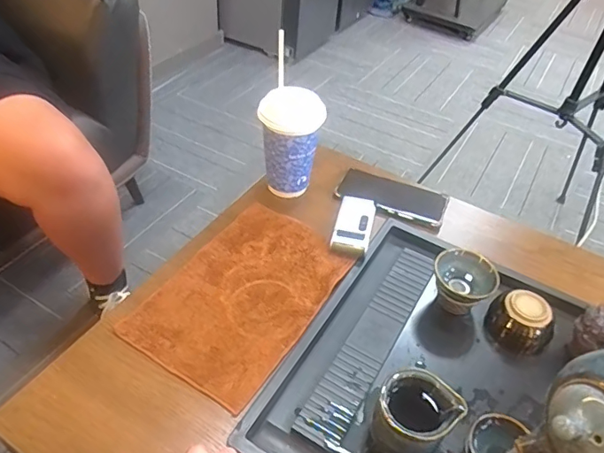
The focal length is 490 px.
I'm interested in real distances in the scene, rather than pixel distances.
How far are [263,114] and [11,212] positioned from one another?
2.089 feet

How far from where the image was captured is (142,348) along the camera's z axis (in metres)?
0.530

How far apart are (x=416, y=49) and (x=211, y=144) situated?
3.868 ft

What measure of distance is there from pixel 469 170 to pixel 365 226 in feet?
3.742

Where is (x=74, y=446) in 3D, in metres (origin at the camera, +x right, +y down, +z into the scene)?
(-0.210, 0.204, 0.456)

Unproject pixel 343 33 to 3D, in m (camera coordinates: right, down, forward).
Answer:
(0.195, -0.918, 2.339)

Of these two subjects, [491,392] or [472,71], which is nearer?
[491,392]

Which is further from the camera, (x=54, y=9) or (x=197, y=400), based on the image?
(x=54, y=9)

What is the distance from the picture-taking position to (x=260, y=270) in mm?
620

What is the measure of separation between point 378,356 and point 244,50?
1854 mm

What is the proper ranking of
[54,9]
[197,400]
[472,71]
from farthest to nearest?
[472,71] → [54,9] → [197,400]

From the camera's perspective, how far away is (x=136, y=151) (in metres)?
1.278

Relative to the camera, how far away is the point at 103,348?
524 mm

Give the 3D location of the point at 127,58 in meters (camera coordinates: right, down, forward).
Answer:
(-0.403, -0.386, 1.136)

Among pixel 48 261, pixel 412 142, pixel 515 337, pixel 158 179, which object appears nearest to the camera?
pixel 515 337

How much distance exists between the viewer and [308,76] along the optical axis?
2023 millimetres

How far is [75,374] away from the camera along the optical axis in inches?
19.79

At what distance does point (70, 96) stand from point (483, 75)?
1734 mm

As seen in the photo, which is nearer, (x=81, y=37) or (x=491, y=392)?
(x=491, y=392)

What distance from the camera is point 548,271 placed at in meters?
0.669

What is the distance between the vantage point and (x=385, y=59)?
2.211 metres

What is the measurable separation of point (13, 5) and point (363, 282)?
0.975m

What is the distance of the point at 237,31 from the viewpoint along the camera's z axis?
2.129 m
